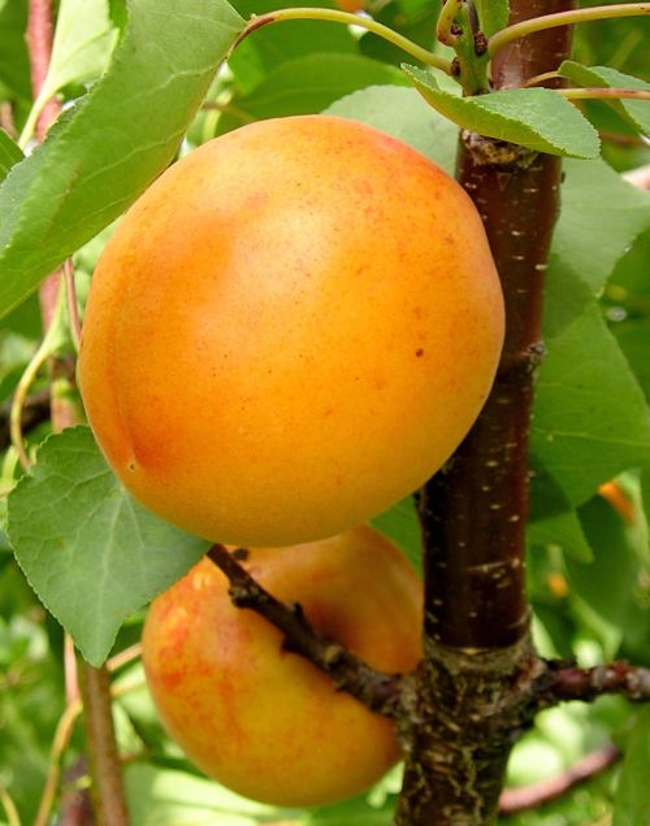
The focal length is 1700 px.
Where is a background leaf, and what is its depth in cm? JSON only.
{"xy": [91, 542], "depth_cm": 21.8}
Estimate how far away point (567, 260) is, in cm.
23.3
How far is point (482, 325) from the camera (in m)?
0.195
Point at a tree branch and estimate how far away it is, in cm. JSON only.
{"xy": [312, 640], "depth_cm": 24.6}
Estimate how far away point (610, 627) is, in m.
0.329
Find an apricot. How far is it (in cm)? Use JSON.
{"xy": [290, 330], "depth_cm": 18.2}
